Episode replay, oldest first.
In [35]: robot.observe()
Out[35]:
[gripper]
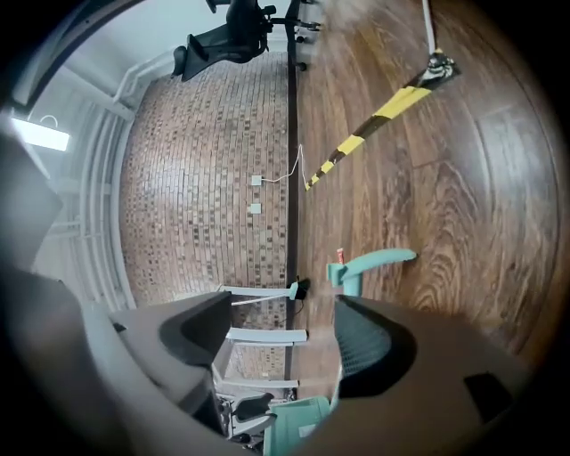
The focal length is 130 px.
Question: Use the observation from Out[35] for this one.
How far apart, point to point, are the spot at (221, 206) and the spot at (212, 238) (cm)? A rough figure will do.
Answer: 31 cm

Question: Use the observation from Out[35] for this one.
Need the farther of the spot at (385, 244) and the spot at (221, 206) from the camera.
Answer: the spot at (221, 206)

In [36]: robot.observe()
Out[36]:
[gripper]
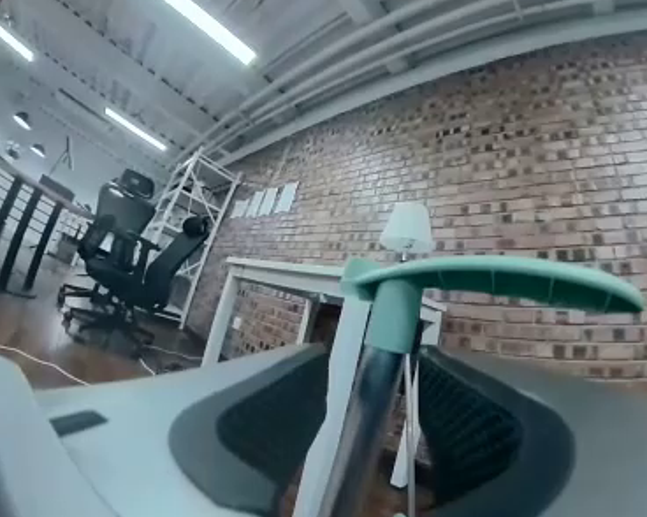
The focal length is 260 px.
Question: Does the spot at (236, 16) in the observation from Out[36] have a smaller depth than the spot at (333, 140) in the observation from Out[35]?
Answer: no

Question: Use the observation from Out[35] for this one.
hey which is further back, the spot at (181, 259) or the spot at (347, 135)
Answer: the spot at (181, 259)

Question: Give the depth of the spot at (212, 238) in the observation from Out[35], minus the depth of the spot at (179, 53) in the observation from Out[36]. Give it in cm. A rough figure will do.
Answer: -141 cm

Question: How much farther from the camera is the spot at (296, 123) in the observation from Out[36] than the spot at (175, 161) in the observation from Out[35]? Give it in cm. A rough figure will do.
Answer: 167 cm

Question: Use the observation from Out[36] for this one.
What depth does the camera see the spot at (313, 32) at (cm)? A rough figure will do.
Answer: 193 cm

